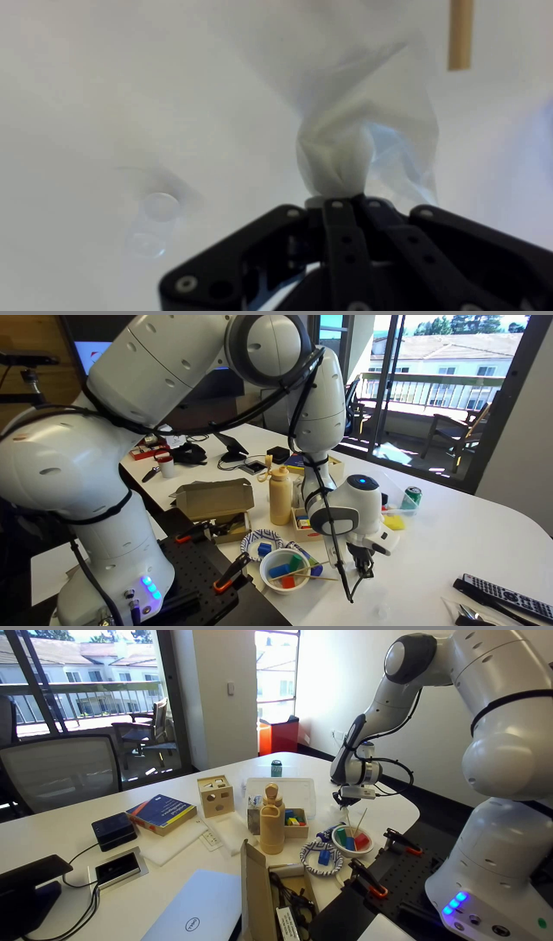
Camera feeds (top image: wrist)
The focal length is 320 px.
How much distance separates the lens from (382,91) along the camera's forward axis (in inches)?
6.33

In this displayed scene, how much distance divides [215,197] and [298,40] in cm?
11.0

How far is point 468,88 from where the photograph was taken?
0.597ft

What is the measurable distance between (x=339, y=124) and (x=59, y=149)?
0.519 feet

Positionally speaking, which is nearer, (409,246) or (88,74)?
(409,246)

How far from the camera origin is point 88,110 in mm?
173

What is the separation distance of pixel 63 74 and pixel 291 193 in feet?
0.471

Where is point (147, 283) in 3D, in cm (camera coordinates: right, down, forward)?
(-9.8, 9.5, 23.8)

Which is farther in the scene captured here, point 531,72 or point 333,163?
point 531,72

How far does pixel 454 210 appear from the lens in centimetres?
22.7

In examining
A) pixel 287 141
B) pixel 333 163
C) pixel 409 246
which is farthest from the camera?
pixel 287 141

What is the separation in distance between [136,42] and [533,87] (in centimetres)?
22.1

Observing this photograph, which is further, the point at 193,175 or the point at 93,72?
the point at 193,175

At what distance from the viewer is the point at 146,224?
212 millimetres

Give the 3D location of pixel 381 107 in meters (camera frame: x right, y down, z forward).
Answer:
(0.051, -0.025, 0.158)

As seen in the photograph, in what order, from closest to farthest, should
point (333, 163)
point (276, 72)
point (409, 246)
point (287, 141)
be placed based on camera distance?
point (409, 246) → point (333, 163) → point (276, 72) → point (287, 141)

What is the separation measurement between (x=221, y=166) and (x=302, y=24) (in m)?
0.093

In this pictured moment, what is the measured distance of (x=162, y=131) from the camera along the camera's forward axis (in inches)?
7.11

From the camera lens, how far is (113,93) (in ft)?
0.553

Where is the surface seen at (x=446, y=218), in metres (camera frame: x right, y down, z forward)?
(0.062, 0.023, 0.117)

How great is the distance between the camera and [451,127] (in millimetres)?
193

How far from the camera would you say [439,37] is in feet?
0.548

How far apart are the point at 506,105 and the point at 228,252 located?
18.6 cm
